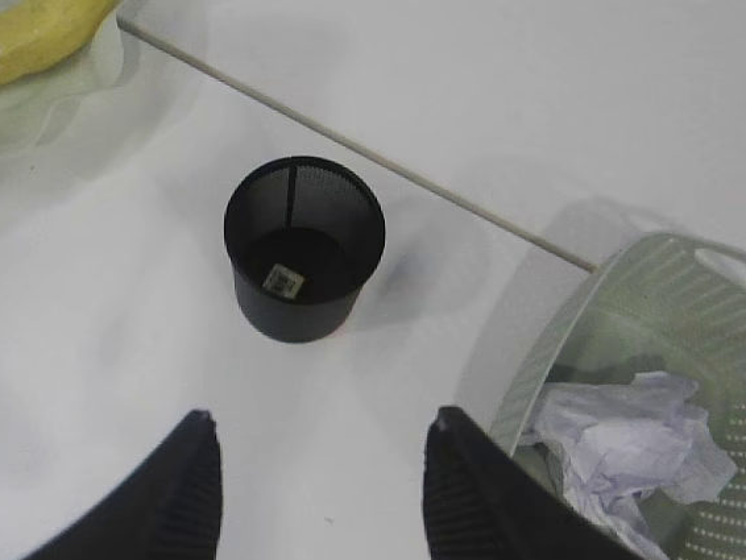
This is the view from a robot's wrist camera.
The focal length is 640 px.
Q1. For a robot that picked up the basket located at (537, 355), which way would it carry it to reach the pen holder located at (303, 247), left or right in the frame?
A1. left

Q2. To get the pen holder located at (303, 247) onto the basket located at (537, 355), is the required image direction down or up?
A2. down

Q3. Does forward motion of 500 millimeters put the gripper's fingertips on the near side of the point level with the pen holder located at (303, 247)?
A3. no

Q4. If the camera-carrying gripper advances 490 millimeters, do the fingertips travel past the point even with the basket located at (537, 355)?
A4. yes

